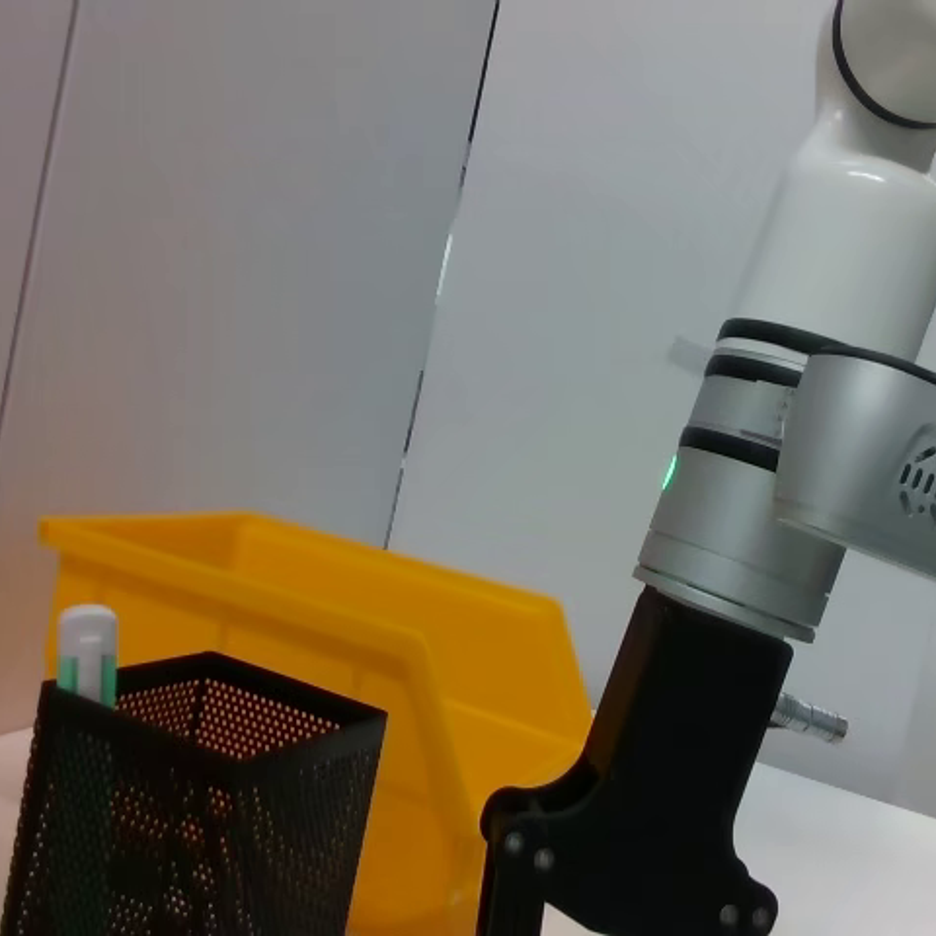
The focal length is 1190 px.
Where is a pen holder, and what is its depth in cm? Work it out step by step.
Pixel: (203, 804)
Endpoints: (24, 794), (371, 794)
Span in the image = 371 - 24 = 347 px
Real span ≈ 9.7 cm
Depth = focal length × real span / span in the image = 1190 × 9.7 / 347 = 33.3 cm
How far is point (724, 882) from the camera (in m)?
0.32
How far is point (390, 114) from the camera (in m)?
0.79
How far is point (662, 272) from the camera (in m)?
0.86
